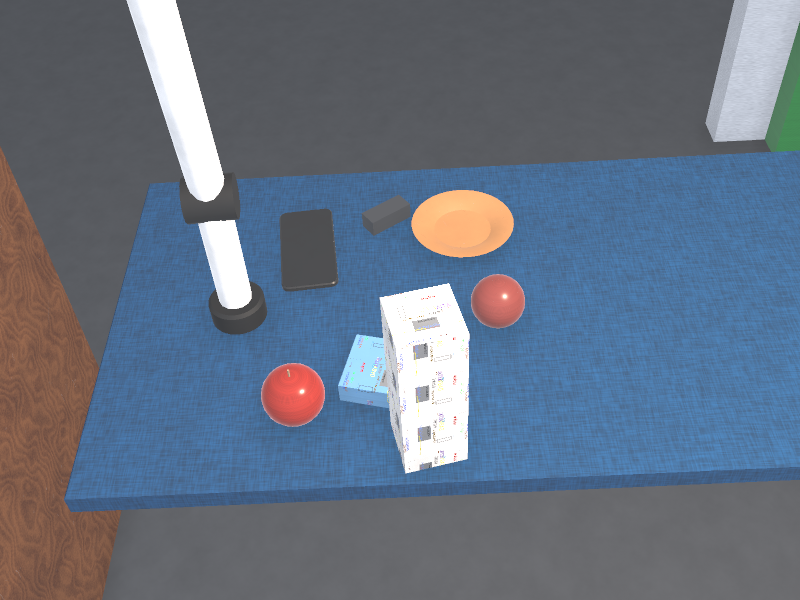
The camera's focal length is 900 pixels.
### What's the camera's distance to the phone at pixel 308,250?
1.230 m.

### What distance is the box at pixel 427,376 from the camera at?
0.875 m.

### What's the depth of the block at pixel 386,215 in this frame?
1.250 m.

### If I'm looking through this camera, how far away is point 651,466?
0.977 m.

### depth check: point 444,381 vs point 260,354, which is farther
Point 260,354.

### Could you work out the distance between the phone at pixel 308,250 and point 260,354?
0.184 m.

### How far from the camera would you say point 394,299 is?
0.879 m.

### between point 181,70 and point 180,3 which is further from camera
Point 180,3.

